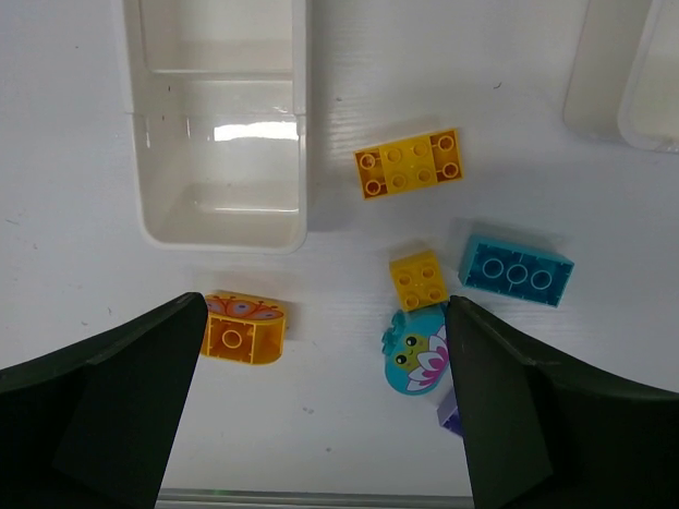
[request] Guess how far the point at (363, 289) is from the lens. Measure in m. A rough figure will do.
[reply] about 0.31 m
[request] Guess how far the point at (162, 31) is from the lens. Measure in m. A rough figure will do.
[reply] about 0.25 m
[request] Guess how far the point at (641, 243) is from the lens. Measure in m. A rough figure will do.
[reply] about 0.28 m
